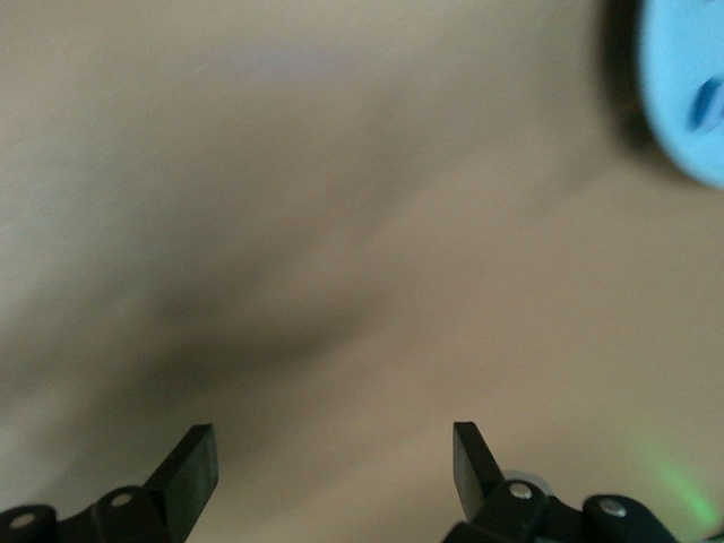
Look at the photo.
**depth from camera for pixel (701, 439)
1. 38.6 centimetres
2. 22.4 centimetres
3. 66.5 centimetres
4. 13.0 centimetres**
1. 38.6 centimetres

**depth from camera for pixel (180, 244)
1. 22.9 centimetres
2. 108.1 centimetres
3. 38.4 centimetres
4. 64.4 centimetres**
1. 22.9 centimetres

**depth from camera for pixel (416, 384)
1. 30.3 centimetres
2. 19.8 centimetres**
1. 30.3 centimetres

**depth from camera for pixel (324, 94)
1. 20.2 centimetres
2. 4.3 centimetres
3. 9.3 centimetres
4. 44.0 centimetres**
1. 20.2 centimetres

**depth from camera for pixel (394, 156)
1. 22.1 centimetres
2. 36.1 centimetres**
1. 22.1 centimetres

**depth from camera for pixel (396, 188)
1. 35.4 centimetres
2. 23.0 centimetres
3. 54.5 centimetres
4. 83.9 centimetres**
2. 23.0 centimetres

